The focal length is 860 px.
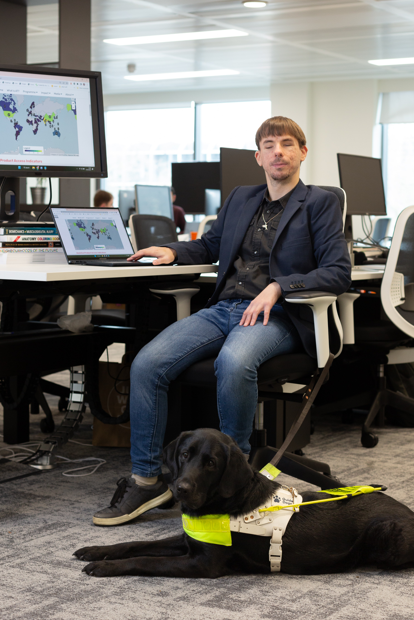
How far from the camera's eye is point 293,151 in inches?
113

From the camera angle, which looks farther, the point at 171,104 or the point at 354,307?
the point at 171,104

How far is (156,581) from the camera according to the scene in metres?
2.18

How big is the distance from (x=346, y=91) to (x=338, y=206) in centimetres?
982

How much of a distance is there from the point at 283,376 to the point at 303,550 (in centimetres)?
63

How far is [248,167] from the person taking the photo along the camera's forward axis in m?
4.21

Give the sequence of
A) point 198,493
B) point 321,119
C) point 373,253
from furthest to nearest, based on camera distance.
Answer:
point 321,119
point 373,253
point 198,493

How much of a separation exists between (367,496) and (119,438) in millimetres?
1581

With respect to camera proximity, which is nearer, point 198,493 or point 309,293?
point 198,493

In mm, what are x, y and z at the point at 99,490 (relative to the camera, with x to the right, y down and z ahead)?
(-374, 629, 2993)

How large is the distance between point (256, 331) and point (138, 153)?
1208 centimetres

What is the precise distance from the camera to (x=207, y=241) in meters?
3.07

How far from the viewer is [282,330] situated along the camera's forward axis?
2.71 m

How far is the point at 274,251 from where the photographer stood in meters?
2.82

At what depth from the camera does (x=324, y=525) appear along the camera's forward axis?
7.15 feet

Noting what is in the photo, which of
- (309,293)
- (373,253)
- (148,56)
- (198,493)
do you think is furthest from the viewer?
(148,56)

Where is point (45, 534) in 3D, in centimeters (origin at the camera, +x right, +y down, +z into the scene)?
(-47, 66, 252)

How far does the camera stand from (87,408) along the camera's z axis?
4.35 metres

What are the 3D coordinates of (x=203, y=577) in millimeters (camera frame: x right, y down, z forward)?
(-8, 678, 2186)

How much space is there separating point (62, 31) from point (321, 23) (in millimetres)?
2677

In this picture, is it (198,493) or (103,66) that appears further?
(103,66)

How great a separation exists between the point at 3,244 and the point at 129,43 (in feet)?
23.3

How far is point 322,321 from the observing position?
2.70m
